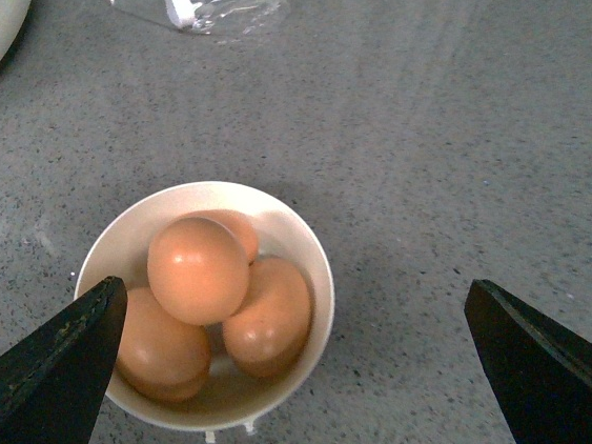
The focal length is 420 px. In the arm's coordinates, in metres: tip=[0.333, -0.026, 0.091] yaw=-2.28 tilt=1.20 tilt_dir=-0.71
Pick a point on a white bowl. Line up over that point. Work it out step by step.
White bowl: pixel (232, 399)
Going straight down, the gripper lands at: (276, 391)
Offset right in the picture ≈ -0.019 m
Offset up in the picture ≈ -0.001 m
Picture right, in the arm's axes = (cos(yaw), sin(yaw)) = (cos(-2.28), sin(-2.28)) = (-0.651, -0.759)
Picture up, in the arm's axes = (-sin(yaw), cos(yaw)) = (0.759, -0.651)
Move = offset right · picture right + offset up · picture up = -0.019 · (-0.651, -0.759) + (-0.001) · (0.759, -0.651) = (0.012, 0.015) m
Goal = tip + move = (0.333, -0.026) + (0.012, 0.015) = (0.345, -0.011) m
Length of the move = √(0.012² + 0.015²) = 0.019 m
Lined up before moving (within 0.02 m)? 0.019 < 0.02, so yes
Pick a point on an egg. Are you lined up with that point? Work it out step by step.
Egg: pixel (266, 334)
Going straight down, the gripper lands at: (276, 391)
Offset right in the picture ≈ -0.004 m
Offset up in the picture ≈ 0.022 m
Picture right, in the arm's axes = (cos(yaw), sin(yaw)) = (cos(-2.28), sin(-2.28)) = (-0.651, -0.759)
Picture up, in the arm's axes = (-sin(yaw), cos(yaw)) = (0.759, -0.651)
Move = offset right · picture right + offset up · picture up = -0.004 · (-0.651, -0.759) + 0.022 · (0.759, -0.651) = (0.019, -0.011) m
Goal = tip + move = (0.333, -0.026) + (0.019, -0.011) = (0.352, -0.037) m
Length of the move = √(0.019² + (-0.011)²) = 0.022 m
Lined up (within 0.02 m)? 0.022 ≥ 0.02, so no
